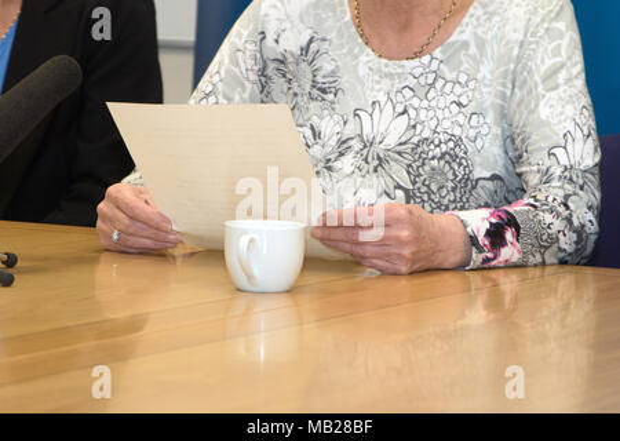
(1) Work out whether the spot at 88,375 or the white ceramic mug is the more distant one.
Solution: The white ceramic mug
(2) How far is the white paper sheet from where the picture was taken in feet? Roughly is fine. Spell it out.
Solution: Five feet
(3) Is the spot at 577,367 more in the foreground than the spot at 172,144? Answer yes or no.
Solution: Yes
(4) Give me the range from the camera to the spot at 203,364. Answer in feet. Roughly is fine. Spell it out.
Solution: Four feet
